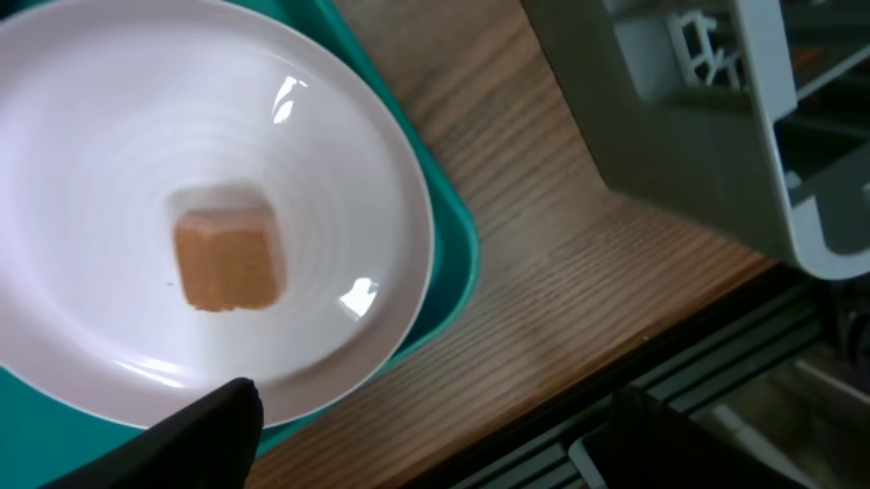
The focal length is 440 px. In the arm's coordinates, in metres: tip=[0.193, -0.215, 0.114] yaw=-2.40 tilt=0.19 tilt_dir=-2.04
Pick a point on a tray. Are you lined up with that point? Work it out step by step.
Tray: pixel (56, 439)
Spot straight below the gripper: (388, 224)
Error right in the image ≈ -0.169 m
Error up in the image ≈ -0.106 m
Image right, in the arm's axes = (cos(yaw), sin(yaw)) = (cos(-2.40), sin(-2.40)) = (-0.737, -0.675)
Image up, in the arm's axes = (-sin(yaw), cos(yaw)) = (0.675, -0.737)
Move = error right × image right + error up × image up = -0.169 × (-0.737, -0.675) + (-0.106) × (0.675, -0.737) = (0.053, 0.192) m
Target = tip + move = (0.193, -0.215) + (0.053, 0.192) = (0.246, -0.023) m
Distance to move = √(0.053² + 0.192²) = 0.199 m
Lined up (within 0.02 m)? 0.199 ≥ 0.02, so no
